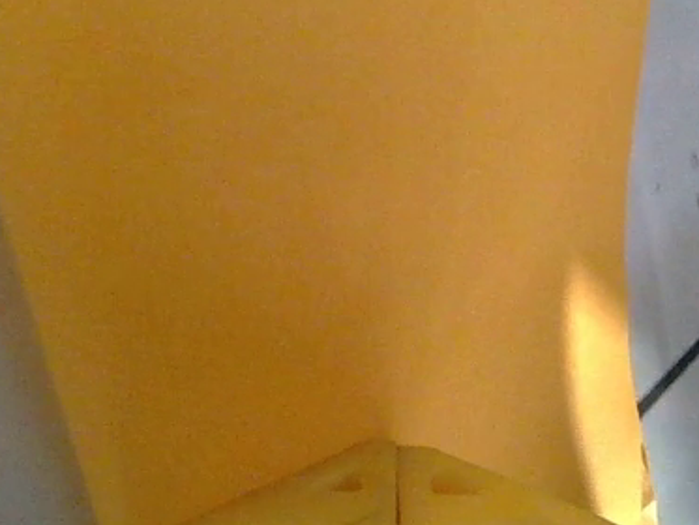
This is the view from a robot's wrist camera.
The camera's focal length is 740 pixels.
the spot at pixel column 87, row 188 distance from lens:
2.8 inches
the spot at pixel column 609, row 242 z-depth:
5.0 inches
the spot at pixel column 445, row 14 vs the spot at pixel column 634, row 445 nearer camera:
the spot at pixel column 445, row 14
